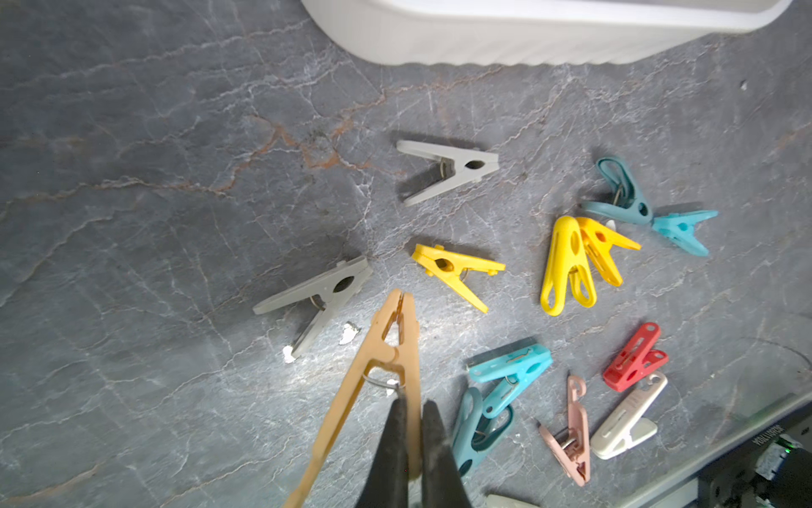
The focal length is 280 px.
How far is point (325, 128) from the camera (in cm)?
13.4
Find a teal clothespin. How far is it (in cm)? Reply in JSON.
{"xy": [630, 208], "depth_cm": 18.1}
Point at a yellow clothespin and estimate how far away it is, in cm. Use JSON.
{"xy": [444, 263], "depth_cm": 15.9}
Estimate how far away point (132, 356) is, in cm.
12.2
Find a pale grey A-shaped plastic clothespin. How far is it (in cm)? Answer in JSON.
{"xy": [463, 164], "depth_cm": 14.5}
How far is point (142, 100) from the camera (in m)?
0.112
